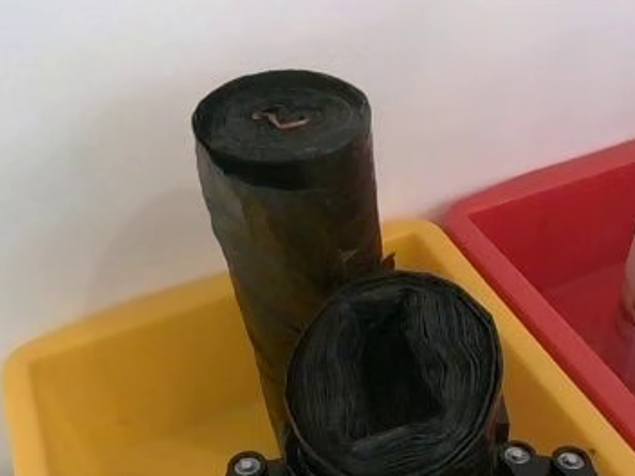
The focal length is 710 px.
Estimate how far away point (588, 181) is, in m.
0.332
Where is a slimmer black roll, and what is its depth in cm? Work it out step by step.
Pixel: (282, 136)
Edges: (227, 259), (378, 238)
Size in the image = √((378 − 227)² + (259 − 238)²) = 152 px
Physical size ≈ 4.3 cm
Depth = focal length × physical size ÷ size in the image = 710 × 4.3 ÷ 152 = 20.1 cm
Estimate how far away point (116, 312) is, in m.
0.272
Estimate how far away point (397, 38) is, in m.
0.251
